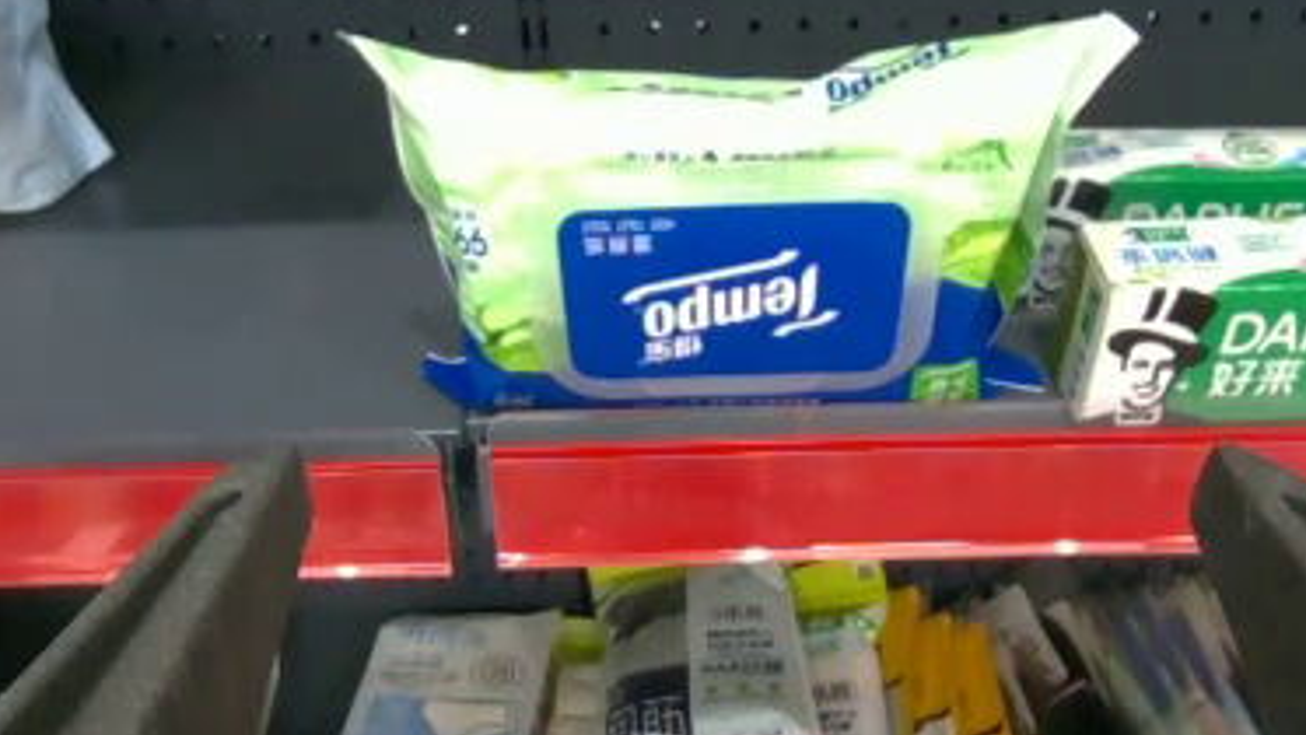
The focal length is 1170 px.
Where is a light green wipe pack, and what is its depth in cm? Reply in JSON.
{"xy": [726, 239], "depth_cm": 31.4}
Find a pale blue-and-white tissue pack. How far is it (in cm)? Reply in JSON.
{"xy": [446, 712], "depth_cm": 74.4}
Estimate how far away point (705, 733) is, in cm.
67.6
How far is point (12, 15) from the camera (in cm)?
45.3
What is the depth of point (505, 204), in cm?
31.2
